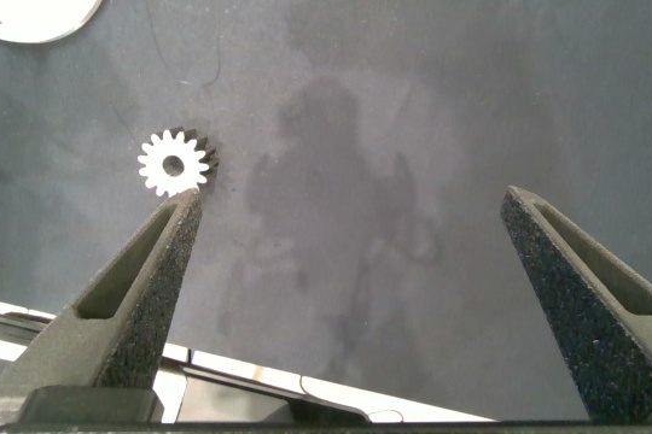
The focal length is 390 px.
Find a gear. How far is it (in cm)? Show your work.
Position in the image: (174, 168)
Edges: (139, 172), (206, 152)
Span in the image = √((206 - 139)² + (172 - 152)²) = 70 px
Physical span ≈ 5.1 cm
Depth = focal length · physical span / span in the image = 390 · 5.1 / 70 = 28.4 cm
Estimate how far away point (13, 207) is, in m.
0.320
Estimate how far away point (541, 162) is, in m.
0.307
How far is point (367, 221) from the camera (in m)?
0.322
